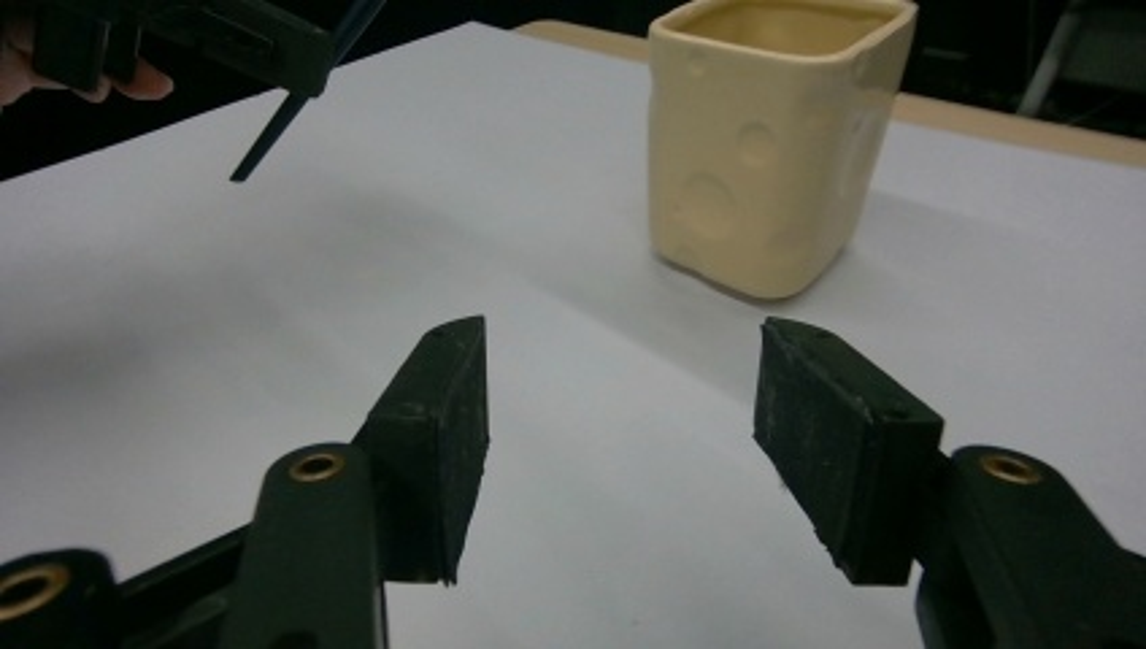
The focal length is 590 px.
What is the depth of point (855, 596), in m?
0.170
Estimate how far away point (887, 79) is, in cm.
22.0
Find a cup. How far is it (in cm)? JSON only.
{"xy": [766, 150], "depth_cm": 21.3}
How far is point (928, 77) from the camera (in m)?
1.816
